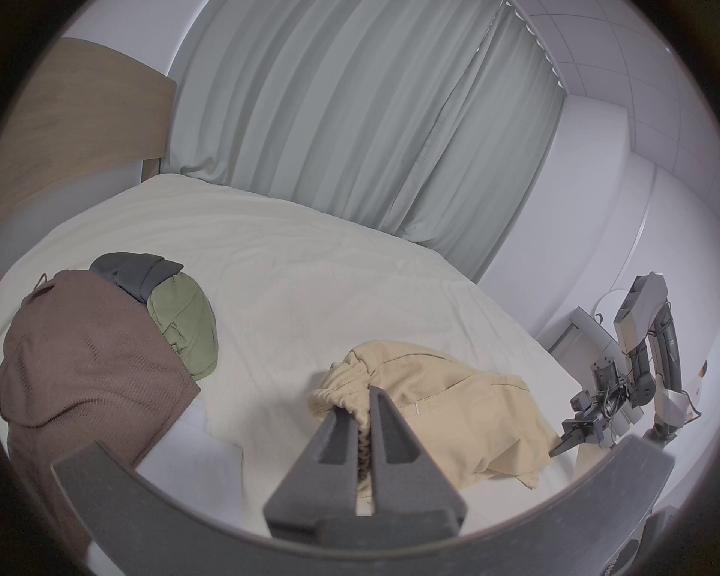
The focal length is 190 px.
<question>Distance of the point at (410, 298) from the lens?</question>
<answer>about 55.4 centimetres</answer>
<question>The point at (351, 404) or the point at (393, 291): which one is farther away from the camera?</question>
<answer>the point at (393, 291)</answer>
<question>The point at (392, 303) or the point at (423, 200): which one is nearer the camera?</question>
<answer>the point at (392, 303)</answer>
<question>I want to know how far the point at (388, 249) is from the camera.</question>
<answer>about 95.5 centimetres</answer>
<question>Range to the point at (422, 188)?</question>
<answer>about 127.0 centimetres</answer>
